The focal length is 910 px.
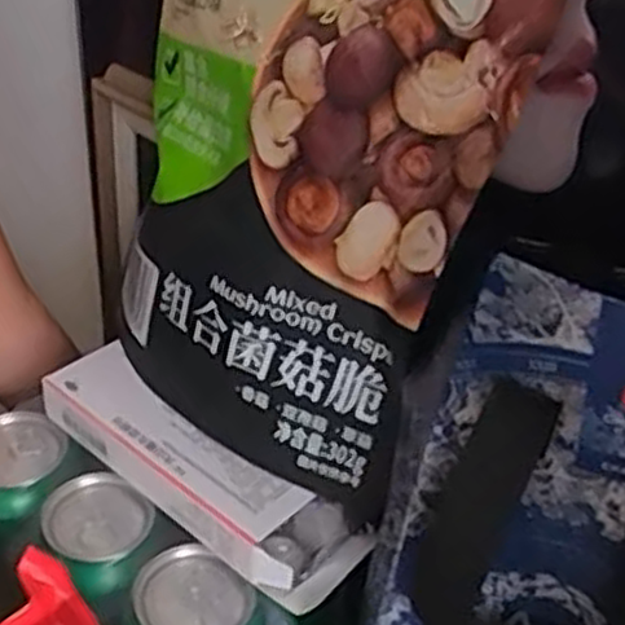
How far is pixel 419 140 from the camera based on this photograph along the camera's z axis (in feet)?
1.200

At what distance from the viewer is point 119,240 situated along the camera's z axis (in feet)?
1.973

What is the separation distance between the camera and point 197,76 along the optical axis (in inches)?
17.50

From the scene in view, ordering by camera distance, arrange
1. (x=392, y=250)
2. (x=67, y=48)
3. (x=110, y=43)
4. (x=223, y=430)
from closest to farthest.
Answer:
(x=392, y=250) → (x=223, y=430) → (x=110, y=43) → (x=67, y=48)

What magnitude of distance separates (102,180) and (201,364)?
208 millimetres

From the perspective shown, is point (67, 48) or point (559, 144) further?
point (67, 48)

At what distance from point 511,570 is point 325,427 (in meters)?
0.102

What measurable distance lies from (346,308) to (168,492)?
0.123 metres

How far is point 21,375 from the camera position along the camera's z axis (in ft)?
1.746

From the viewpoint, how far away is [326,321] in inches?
16.06

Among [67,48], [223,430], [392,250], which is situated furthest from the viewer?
[67,48]

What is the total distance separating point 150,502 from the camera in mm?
450

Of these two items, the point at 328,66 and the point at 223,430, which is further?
the point at 223,430

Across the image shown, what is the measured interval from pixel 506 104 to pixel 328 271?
0.104 metres

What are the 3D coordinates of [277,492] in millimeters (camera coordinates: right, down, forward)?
(-16, 82, 423)

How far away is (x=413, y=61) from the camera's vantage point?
361mm

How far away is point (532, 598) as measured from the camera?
1.177 ft

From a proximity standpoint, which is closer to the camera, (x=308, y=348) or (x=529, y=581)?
(x=529, y=581)

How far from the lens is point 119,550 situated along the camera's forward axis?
1.426ft

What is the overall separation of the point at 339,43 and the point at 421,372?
0.469 feet

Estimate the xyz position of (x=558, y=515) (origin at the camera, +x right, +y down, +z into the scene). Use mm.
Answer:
(90, 74, 344)

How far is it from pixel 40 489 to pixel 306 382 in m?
0.155

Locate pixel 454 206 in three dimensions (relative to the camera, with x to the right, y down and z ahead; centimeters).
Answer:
(5.7, -4.2, 36.5)
